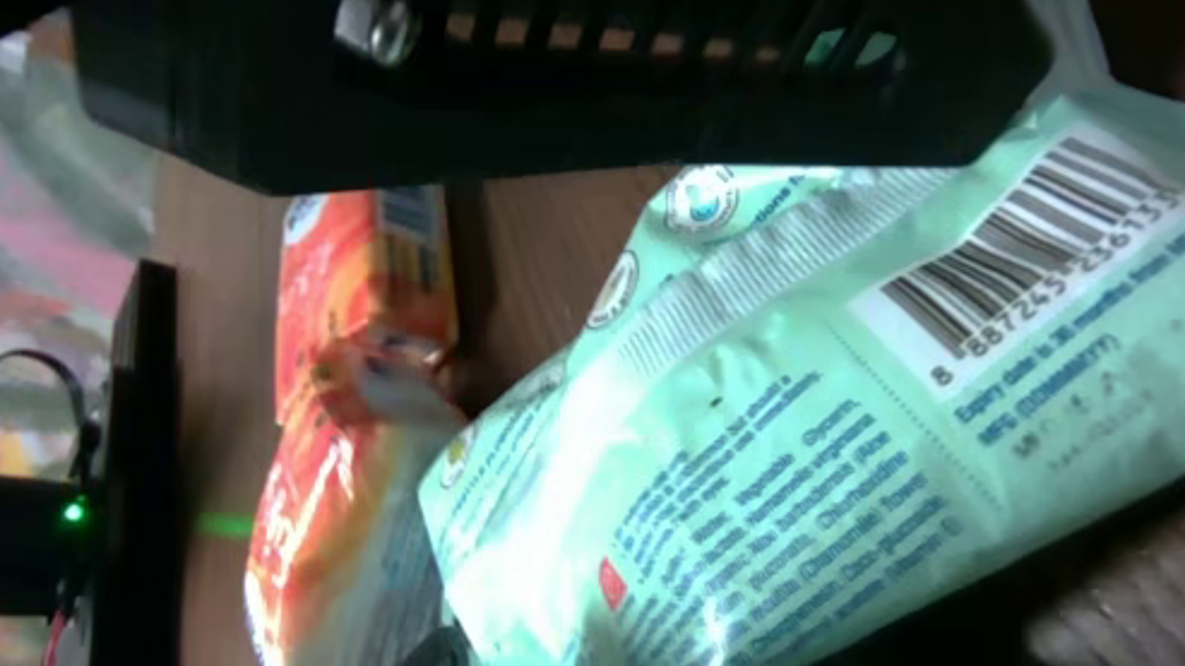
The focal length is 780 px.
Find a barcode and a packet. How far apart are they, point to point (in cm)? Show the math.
Barcode: at (1082, 210), depth: about 7.6 cm
Packet: at (902, 383), depth: about 7.5 cm
Difference across the image: about 2.5 cm
Depth difference = 7.6 - 7.5 = 0.1 cm
Straight-line distance = sqrt(difference across the image^2 + depth difference^2) = sqrt(2.5^2 + 0.1^2) = 2.5 cm
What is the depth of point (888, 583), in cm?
7.6
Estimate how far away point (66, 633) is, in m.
0.346
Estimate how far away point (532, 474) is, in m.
0.106
